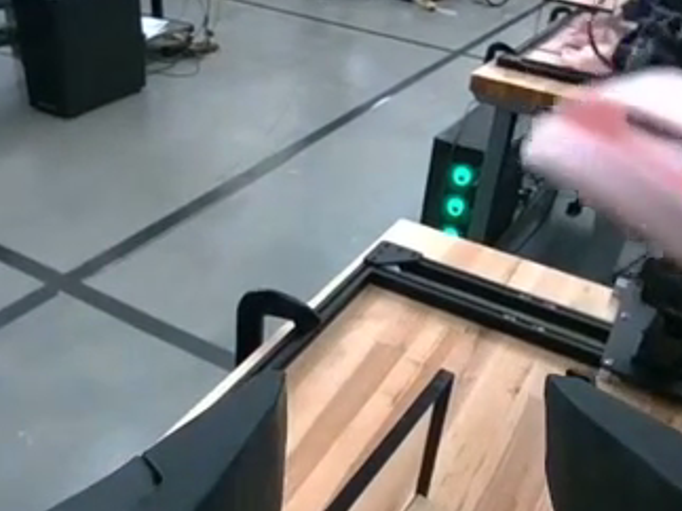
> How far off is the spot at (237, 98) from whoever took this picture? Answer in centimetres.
Its depth is about 401.1 cm.
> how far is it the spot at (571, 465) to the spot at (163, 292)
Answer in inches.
About 93.3 in apart.
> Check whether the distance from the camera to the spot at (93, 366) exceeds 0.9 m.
Yep.
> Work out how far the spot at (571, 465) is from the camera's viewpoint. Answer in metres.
Estimated at 0.089 m.
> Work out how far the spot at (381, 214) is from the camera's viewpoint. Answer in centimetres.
The camera is 297.6 cm from the spot at (381, 214).
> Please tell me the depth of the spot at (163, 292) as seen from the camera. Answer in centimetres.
The depth is 236.8 cm.
